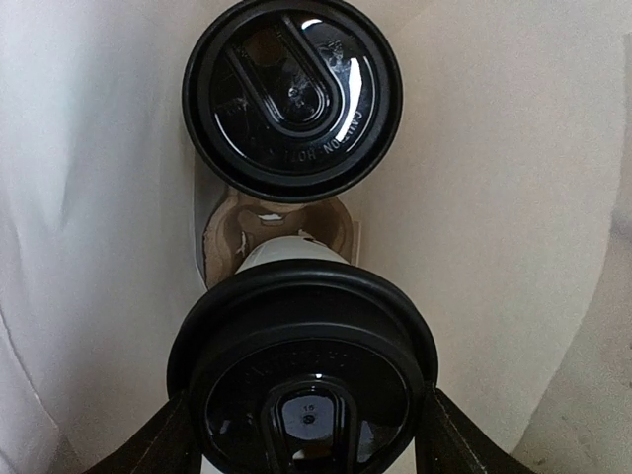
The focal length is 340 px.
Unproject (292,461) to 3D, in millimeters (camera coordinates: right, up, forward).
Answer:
(-4, -64, 83)

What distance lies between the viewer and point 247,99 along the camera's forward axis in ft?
0.400

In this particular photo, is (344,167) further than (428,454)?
Yes

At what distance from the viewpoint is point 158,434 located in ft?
0.210

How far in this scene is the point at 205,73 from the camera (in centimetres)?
11.7

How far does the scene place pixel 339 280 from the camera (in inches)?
3.56

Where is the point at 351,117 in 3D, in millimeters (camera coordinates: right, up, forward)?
(18, 48, 129)

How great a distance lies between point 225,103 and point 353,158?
0.056 meters

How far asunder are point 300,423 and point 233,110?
0.111 m

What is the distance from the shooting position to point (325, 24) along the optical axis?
0.370 ft

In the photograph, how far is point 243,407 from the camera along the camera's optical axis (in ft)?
0.266

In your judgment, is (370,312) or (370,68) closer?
(370,312)

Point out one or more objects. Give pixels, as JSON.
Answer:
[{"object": "cardboard carrier", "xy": [272, 225]}]

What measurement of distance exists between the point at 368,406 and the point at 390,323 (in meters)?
0.024

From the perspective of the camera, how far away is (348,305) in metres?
0.086

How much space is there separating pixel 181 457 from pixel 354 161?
122 millimetres

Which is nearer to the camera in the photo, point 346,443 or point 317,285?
point 346,443

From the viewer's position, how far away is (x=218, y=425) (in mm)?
81
